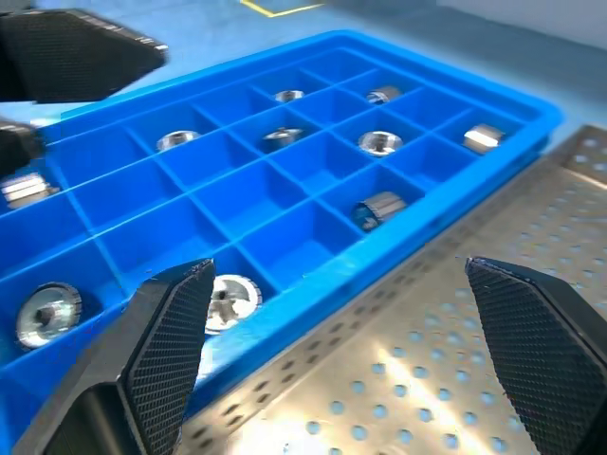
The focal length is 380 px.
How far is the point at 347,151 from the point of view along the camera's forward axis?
28.0 centimetres

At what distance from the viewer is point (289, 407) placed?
18.8 cm

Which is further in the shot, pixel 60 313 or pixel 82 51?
pixel 60 313

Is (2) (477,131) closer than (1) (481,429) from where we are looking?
No

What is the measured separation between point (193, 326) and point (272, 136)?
235mm

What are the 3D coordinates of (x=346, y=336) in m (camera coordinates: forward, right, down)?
(0.206, 0.027, 0.060)

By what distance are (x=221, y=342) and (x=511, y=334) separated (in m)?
0.10

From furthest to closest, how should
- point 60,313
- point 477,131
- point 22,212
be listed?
point 477,131 > point 22,212 > point 60,313

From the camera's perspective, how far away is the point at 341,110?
0.34 metres

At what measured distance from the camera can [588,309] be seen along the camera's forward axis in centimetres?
6.9

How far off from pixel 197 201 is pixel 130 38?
0.12m

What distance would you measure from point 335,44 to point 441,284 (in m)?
0.27

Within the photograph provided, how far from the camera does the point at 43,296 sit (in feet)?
0.63

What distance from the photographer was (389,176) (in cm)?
25.8

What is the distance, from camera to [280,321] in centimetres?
15.5

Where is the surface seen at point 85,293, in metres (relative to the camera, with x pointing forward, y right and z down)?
(0.222, -0.126, 0.040)

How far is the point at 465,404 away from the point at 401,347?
4.1 cm

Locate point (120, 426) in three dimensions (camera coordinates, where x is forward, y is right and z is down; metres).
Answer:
(0.058, -0.028, 0.031)

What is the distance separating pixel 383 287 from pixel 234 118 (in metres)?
0.22

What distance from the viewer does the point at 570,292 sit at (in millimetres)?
73

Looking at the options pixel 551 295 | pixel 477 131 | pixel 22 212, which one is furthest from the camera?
pixel 477 131

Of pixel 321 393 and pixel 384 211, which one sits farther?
pixel 384 211

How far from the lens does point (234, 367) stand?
14.5cm
